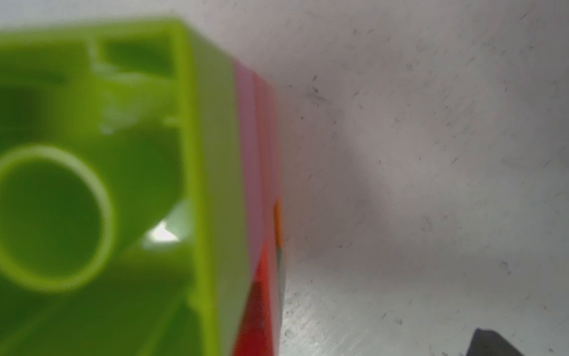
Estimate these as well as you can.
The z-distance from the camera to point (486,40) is 110 millimeters.
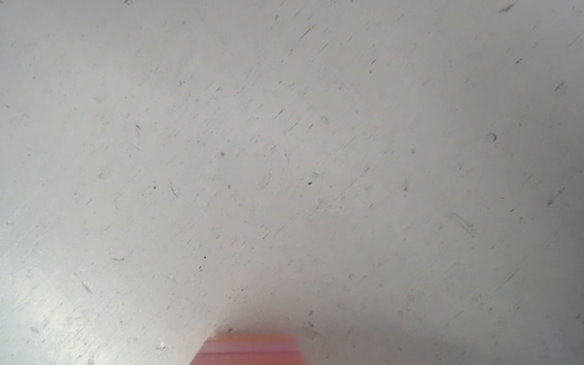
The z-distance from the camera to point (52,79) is 159 millimeters.
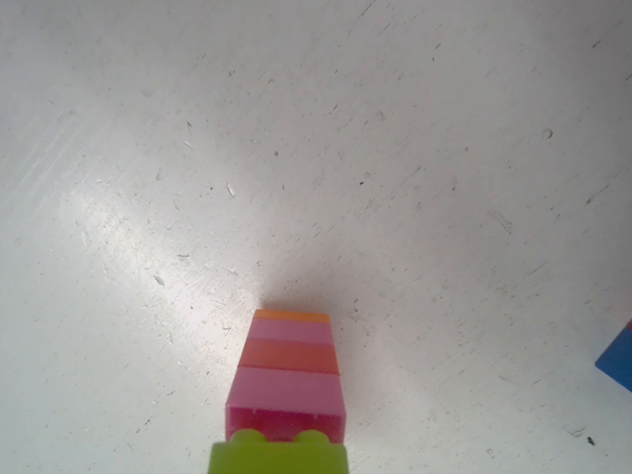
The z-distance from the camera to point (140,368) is 164 millimeters.
